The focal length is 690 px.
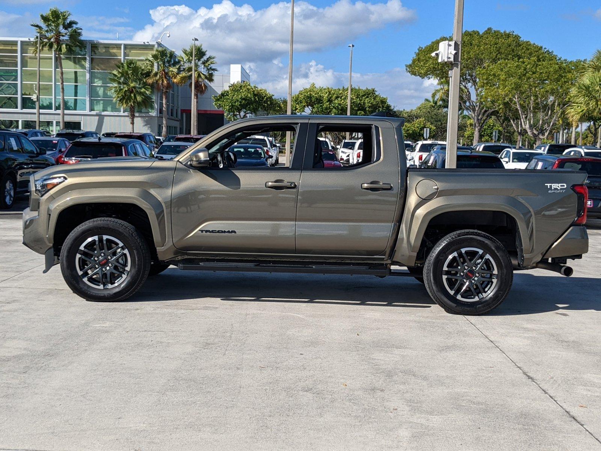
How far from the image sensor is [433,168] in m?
7.12

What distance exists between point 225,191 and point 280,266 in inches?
37.8

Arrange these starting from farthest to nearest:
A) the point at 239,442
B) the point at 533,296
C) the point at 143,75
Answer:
the point at 143,75, the point at 533,296, the point at 239,442

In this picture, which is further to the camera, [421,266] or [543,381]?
[421,266]

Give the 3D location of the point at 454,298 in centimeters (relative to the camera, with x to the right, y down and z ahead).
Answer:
(159, 76, 711)

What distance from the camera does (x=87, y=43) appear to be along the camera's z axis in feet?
203

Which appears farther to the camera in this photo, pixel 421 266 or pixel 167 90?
pixel 167 90

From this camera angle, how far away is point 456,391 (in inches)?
194

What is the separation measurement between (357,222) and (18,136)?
39.8 ft

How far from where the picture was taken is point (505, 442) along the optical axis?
4102mm

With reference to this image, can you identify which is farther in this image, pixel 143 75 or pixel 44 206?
pixel 143 75

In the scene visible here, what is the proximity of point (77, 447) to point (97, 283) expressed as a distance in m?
3.54

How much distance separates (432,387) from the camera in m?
4.98

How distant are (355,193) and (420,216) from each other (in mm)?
689

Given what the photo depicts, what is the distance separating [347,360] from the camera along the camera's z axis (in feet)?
18.2

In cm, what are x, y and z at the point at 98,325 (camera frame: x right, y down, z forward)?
(-187, 93, 638)

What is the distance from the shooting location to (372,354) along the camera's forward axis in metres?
5.73

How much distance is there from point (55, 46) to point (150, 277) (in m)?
56.5

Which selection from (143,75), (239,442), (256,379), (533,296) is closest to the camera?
(239,442)

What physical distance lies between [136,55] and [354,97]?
73.0 feet

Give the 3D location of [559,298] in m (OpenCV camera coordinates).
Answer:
(3.10, 0.87, 8.25)

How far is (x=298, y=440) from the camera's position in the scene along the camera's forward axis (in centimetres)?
405

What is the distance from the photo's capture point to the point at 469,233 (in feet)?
23.1
